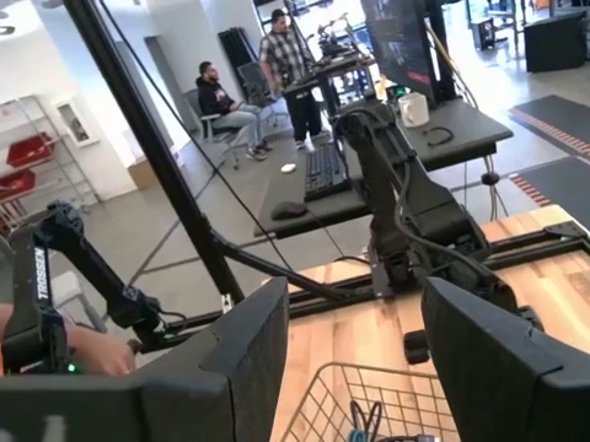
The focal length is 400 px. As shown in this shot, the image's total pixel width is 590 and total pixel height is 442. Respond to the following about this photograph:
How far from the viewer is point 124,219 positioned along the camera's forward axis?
503.1 cm

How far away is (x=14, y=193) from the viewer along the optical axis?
5.433m

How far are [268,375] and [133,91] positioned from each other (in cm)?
71.0

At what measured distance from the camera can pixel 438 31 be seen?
4.028ft

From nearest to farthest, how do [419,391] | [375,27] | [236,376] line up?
1. [236,376]
2. [419,391]
3. [375,27]

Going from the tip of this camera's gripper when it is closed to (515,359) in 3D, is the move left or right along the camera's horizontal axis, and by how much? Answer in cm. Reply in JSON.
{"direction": "right", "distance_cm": 1.8}

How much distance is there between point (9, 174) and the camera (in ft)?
17.663

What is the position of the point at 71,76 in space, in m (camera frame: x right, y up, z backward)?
(-2.767, 1.798, -5.189)

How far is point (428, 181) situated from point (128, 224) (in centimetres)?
482.0

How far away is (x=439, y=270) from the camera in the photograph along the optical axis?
0.469 meters

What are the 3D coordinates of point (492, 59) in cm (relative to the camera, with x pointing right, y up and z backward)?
(289.9, 237.5, -571.9)

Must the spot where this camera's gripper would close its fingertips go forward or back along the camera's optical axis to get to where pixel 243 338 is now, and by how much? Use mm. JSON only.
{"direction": "back", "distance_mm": 37}

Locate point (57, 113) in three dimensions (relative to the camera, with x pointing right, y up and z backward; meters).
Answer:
(-3.012, 1.367, -5.307)

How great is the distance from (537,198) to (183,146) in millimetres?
4686

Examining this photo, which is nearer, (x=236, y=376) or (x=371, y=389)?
(x=236, y=376)

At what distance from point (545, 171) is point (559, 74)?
8.448ft

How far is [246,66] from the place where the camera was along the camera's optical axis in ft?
18.346

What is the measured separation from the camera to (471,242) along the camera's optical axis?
477 millimetres

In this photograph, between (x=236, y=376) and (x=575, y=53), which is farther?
(x=575, y=53)

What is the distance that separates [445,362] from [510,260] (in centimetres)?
82.0

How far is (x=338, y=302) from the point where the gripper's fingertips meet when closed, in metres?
0.788

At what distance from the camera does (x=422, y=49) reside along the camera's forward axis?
1.017 m

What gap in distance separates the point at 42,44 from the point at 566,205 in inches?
226.00

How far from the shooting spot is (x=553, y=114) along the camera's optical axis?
3.534m

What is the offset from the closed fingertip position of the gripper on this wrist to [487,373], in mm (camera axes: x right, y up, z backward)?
(18, -9, 36)

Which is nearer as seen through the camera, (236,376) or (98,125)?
(236,376)

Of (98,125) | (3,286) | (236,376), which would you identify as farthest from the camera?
(98,125)
